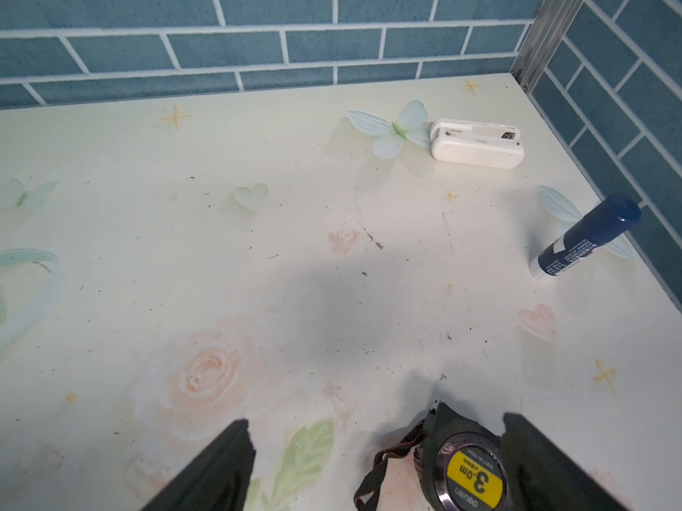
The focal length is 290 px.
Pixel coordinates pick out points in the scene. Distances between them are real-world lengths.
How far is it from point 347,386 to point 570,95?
49.2 centimetres

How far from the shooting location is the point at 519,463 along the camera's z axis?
0.241ft

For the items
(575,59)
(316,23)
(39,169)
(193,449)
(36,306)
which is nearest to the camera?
(193,449)

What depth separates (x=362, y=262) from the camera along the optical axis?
0.27 m

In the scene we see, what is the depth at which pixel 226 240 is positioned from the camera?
27.9cm

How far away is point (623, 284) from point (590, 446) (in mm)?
163

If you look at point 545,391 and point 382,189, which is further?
point 382,189

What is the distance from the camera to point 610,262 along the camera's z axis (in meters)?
0.28

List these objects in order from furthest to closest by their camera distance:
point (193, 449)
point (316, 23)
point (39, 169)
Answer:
1. point (316, 23)
2. point (39, 169)
3. point (193, 449)

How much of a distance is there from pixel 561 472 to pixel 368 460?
17.1cm

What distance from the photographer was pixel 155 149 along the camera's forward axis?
0.33m

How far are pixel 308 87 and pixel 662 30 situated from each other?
403mm

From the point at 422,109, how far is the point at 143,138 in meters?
0.33

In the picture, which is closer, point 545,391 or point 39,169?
point 545,391

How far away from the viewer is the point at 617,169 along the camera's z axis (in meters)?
0.35

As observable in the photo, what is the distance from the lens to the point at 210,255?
0.891ft

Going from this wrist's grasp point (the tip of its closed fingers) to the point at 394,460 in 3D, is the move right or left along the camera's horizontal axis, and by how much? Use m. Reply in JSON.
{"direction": "right", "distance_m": 0.029}

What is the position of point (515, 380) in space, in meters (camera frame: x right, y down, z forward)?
(0.147, 0.098, 0.225)

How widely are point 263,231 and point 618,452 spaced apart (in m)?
0.35

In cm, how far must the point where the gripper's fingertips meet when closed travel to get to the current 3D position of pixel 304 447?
13.8

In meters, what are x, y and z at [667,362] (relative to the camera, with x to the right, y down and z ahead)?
(0.303, 0.092, 0.233)

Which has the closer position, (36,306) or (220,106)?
(36,306)

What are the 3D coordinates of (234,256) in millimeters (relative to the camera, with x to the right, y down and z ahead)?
(-95, 1, 272)

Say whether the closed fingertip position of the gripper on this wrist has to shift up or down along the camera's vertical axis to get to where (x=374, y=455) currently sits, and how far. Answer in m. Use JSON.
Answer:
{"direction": "down", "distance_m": 0.081}

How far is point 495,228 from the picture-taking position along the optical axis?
0.29m

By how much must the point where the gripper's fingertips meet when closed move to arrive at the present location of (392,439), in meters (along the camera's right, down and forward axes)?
(0.028, 0.074, 0.113)

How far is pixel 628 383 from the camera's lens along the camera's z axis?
22.4 cm
